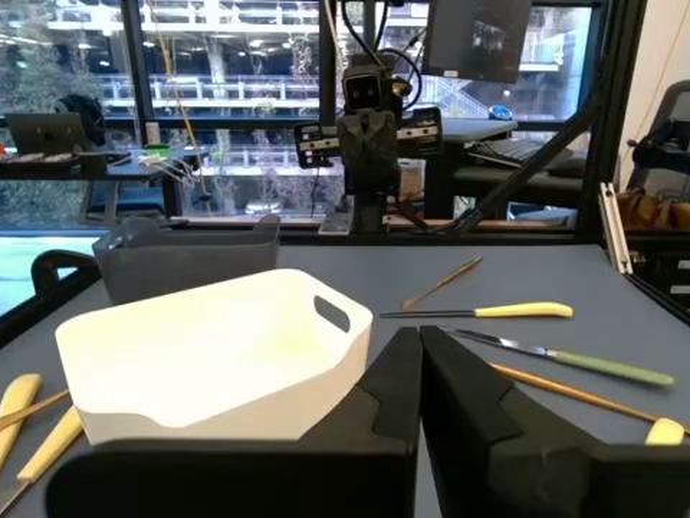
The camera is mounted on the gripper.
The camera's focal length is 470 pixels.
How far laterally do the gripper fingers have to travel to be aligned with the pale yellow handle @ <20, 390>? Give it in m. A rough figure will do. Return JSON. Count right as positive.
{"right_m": -0.29}
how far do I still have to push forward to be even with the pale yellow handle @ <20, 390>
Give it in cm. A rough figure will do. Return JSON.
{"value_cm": 21}
